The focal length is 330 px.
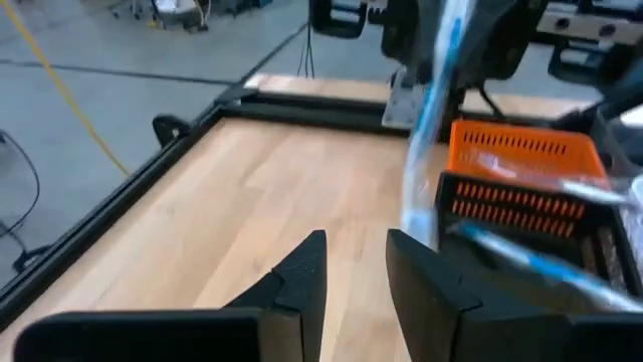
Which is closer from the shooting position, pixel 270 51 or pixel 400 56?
pixel 400 56

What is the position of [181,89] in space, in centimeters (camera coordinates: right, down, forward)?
(-116.4, -76.7, 264.0)

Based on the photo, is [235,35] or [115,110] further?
[235,35]

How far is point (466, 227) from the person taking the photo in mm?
336

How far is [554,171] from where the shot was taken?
39.6 centimetres

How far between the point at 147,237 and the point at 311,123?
11.19 inches

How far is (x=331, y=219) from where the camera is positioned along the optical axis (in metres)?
0.376

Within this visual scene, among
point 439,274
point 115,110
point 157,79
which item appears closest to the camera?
point 439,274

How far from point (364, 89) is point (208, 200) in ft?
1.156

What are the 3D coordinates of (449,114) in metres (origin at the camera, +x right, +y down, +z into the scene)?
(0.182, -0.102, 0.471)

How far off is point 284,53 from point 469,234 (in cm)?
303.9

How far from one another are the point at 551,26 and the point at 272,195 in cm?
32.0

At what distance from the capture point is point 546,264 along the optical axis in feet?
0.887

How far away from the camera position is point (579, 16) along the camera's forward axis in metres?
0.162

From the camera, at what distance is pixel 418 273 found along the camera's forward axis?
0.253 ft

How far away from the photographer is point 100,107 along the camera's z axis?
2.505 m

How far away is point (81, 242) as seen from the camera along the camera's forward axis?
0.358m
